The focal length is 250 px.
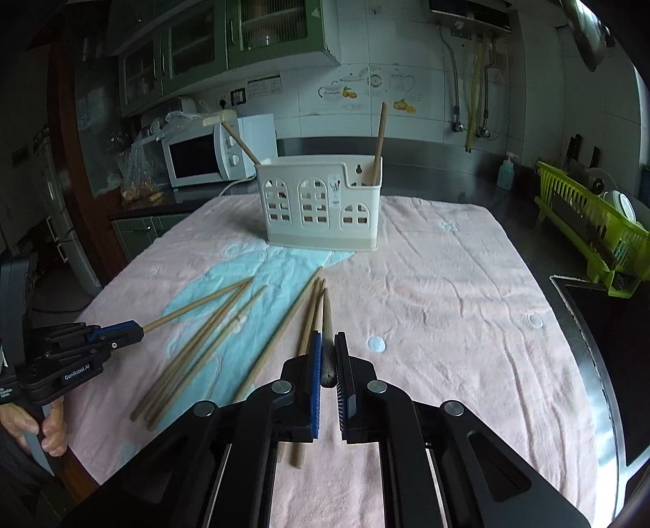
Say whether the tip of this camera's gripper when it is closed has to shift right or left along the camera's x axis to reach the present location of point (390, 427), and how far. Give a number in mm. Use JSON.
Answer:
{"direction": "right", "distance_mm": 18}

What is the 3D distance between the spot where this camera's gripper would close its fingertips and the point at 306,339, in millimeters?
137

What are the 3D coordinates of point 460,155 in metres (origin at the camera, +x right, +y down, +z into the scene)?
(0.616, -0.545, 0.912)

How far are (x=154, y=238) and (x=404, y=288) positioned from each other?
1.06 m

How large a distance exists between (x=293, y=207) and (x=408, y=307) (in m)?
0.23

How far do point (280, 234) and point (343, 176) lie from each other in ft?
0.49

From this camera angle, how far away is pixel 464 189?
29.10 inches

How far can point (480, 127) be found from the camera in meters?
0.80

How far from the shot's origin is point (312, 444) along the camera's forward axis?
6.84 inches

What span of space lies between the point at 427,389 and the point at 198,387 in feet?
0.75

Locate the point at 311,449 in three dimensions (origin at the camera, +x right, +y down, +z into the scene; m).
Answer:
(-0.010, 0.142, 0.170)

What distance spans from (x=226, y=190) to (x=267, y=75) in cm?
65.8

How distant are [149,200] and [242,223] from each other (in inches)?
29.21

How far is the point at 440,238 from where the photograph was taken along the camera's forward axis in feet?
1.38

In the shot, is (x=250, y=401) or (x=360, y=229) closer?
(x=250, y=401)

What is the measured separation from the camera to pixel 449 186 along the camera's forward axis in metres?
0.76

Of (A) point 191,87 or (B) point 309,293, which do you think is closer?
(B) point 309,293

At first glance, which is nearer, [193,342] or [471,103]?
[193,342]

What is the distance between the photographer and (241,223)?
1.701 feet

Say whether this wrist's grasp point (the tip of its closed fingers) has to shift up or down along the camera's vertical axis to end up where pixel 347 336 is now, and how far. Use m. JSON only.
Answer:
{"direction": "down", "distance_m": 0.029}

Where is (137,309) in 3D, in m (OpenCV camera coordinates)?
(-0.292, 0.052, 0.310)

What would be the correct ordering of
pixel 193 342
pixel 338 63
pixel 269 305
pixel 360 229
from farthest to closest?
pixel 338 63 → pixel 360 229 → pixel 269 305 → pixel 193 342

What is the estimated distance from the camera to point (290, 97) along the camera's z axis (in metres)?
0.94

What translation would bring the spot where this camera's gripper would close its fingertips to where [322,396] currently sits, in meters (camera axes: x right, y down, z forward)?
(-0.003, 0.074, 0.083)

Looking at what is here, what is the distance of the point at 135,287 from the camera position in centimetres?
35.4

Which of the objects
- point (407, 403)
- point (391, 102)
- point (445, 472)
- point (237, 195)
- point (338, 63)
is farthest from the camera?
point (391, 102)

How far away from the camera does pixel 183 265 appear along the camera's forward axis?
0.40 m
